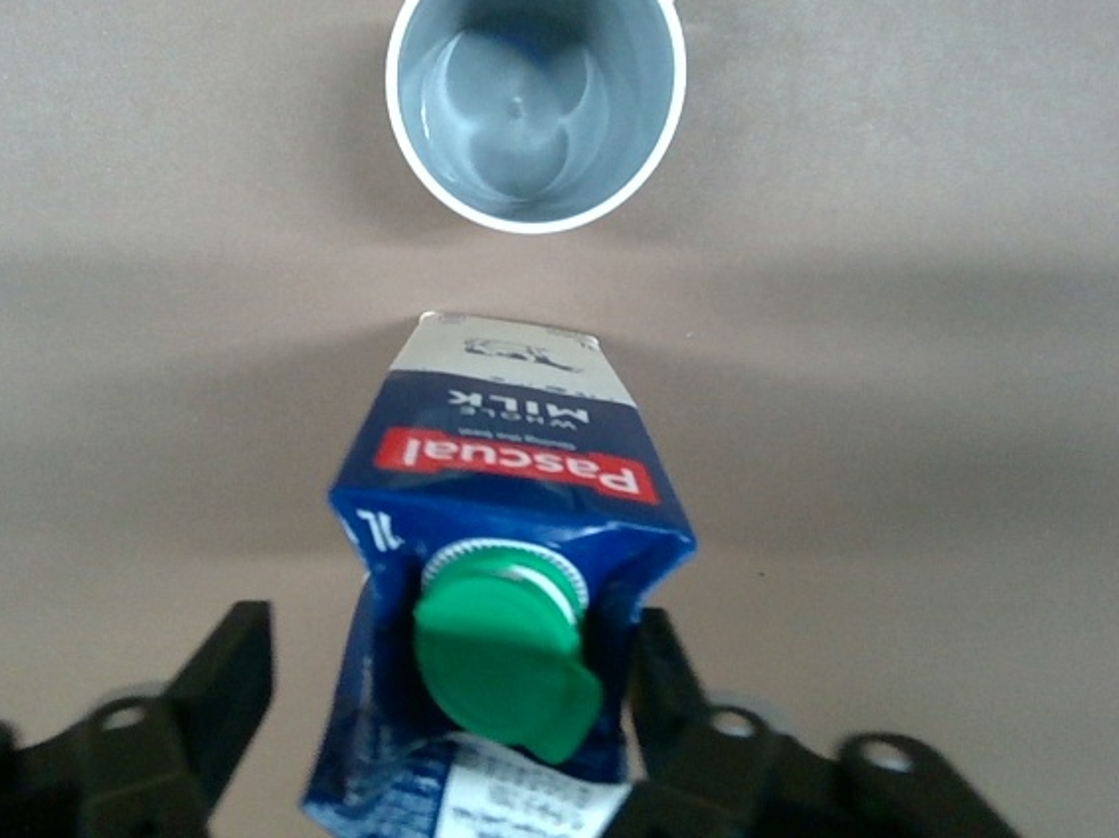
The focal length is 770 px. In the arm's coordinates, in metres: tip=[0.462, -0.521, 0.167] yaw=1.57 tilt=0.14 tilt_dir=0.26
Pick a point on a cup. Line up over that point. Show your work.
Cup: pixel (532, 78)
Spot straight below the gripper: (450, 661)
Error right in the image ≈ 0.032 m
Error up in the image ≈ 0.142 m
Image right, in the arm's axes = (cos(yaw), sin(yaw)) = (cos(1.57), sin(1.57)) = (0.001, 1.000)
Image up, in the arm's axes = (-sin(yaw), cos(yaw)) = (-1.000, 0.001)
Move = error right × image right + error up × image up = 0.032 × (0.001, 1.000) + 0.142 × (-1.000, 0.001) = (-0.142, 0.032) m
New position = tip + move = (0.462, -0.521) + (-0.142, 0.032) = (0.320, -0.489) m
Length of the move = √((-0.142)² + 0.032²) = 0.146 m
Already lined up (within 0.02 m)? 0.146 ≥ 0.02, so no
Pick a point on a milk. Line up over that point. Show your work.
Milk: pixel (513, 463)
Spot straight below the gripper: (450, 661)
Error right in the image ≈ 0.014 m
Error up in the image ≈ 0.042 m
Image right, in the arm's axes = (cos(yaw), sin(yaw)) = (cos(1.57), sin(1.57)) = (0.001, 1.000)
Image up, in the arm's axes = (-sin(yaw), cos(yaw)) = (-1.000, 0.001)
Move = error right × image right + error up × image up = 0.014 × (0.001, 1.000) + 0.042 × (-1.000, 0.001) = (-0.042, 0.014) m
New position = tip + move = (0.462, -0.521) + (-0.042, 0.014) = (0.420, -0.507) m
Length of the move = √((-0.042)² + 0.014²) = 0.044 m
Already lined up (within 0.02 m)? 0.044 ≥ 0.02, so no
